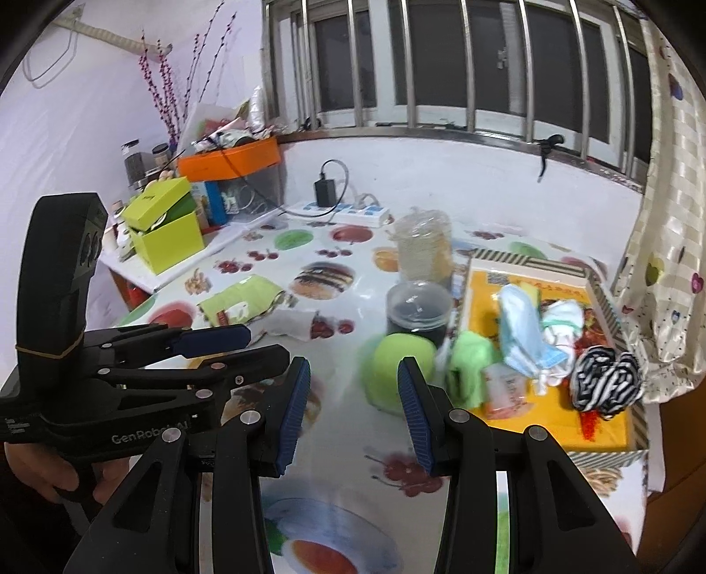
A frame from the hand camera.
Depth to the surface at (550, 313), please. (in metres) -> 0.258 metres
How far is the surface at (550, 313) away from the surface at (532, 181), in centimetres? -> 39.1 centimetres
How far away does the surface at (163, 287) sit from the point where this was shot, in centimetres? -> 42.7 centimetres
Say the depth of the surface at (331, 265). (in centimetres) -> 45.5 centimetres
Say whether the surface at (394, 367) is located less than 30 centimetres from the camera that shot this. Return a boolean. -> True
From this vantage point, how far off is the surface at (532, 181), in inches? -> 18.5 inches
